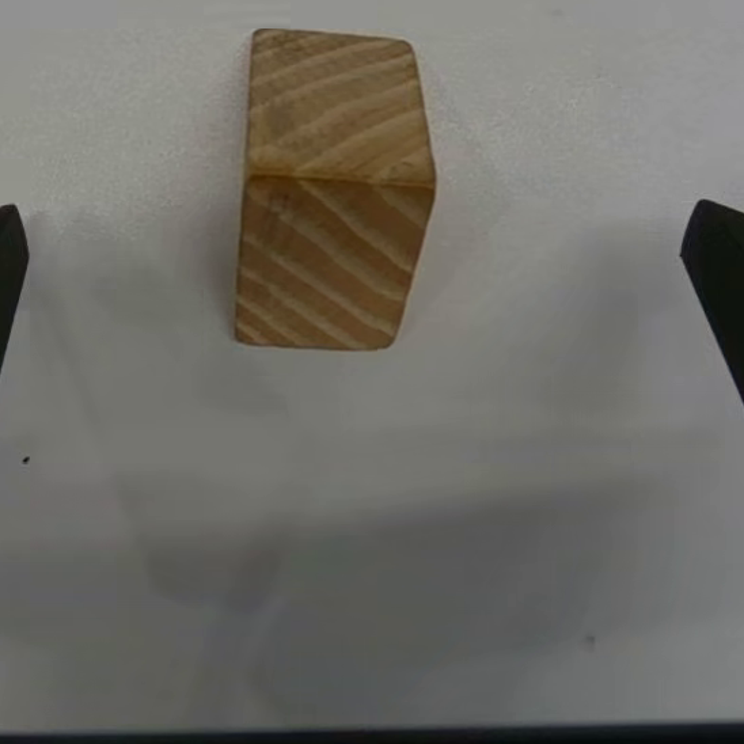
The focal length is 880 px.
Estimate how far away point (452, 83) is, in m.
0.136
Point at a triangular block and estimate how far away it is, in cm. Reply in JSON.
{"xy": [333, 189], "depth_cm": 11.1}
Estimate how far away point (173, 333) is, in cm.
13.4
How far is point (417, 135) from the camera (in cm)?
11.7
